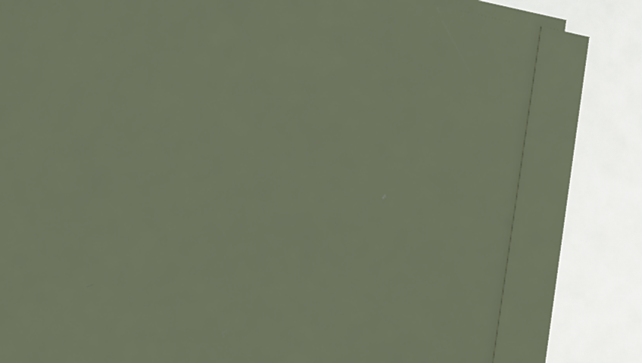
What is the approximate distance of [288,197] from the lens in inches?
9.53

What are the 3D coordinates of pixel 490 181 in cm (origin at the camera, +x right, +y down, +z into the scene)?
(4.5, 0.0, 25.0)

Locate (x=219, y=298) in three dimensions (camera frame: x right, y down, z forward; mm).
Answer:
(-25, 29, 236)

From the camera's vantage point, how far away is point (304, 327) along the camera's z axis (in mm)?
238

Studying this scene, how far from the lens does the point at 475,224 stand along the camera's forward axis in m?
0.248

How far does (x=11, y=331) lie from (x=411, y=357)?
3.89 inches

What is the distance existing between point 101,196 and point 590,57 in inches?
72.49

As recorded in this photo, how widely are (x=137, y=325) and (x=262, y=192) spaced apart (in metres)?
0.045

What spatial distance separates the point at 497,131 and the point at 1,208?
12.8cm

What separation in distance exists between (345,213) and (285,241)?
0.057ft

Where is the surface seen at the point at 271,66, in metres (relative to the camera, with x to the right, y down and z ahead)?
(-0.013, -0.030, 0.246)

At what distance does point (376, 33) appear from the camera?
0.824ft

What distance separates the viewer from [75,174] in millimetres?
235

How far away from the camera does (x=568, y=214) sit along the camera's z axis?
1.901m

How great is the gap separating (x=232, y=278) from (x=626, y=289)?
179.0 centimetres

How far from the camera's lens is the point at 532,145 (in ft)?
0.830

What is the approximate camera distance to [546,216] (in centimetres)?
25.1

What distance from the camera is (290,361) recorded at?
9.32 inches
